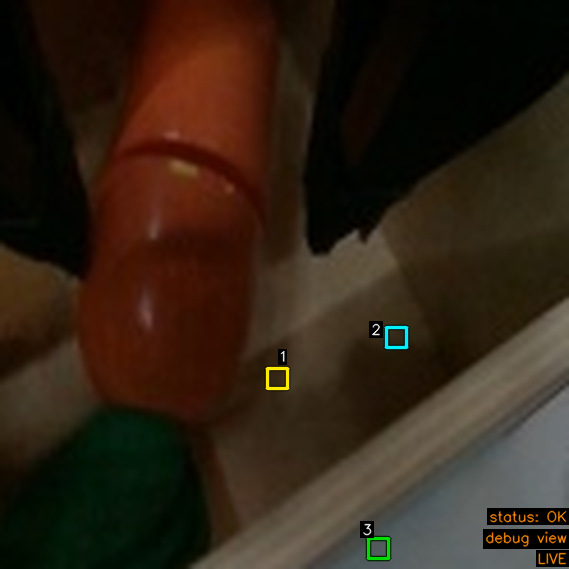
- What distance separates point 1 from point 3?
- 3.9 cm
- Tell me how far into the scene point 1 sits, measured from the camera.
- 18.1 cm
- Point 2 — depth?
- 18.8 cm
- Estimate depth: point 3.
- 17.4 cm
